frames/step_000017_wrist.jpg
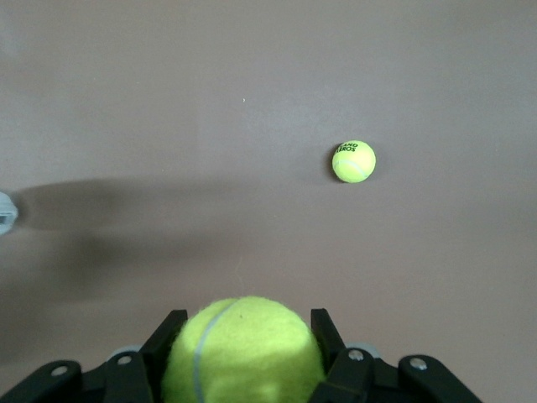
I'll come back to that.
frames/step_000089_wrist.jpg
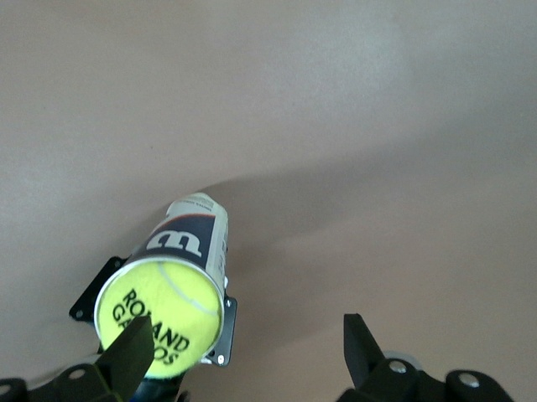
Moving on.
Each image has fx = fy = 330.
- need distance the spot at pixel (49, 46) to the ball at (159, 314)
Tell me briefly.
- About 32.0 cm, straight-line.
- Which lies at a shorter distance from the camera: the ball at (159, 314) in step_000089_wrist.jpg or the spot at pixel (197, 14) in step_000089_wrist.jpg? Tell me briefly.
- Pretty sure it's the ball at (159, 314) in step_000089_wrist.jpg.
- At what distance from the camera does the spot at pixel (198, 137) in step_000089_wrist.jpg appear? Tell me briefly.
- The camera is 36.9 cm from the spot at pixel (198, 137) in step_000089_wrist.jpg.
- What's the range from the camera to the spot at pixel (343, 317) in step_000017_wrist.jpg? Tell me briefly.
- Roughly 60.0 cm from the viewpoint.
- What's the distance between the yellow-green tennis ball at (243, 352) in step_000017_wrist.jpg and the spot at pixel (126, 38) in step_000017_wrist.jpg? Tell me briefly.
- I get 55.1 cm.
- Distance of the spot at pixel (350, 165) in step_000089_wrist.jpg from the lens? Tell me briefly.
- 39.2 cm.
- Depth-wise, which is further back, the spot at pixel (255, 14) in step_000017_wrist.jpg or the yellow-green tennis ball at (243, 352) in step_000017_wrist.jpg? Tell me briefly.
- That would be the spot at pixel (255, 14) in step_000017_wrist.jpg.
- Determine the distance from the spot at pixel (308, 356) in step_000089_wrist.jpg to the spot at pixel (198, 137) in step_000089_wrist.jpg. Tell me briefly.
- Roughly 32.2 cm in a straight line.
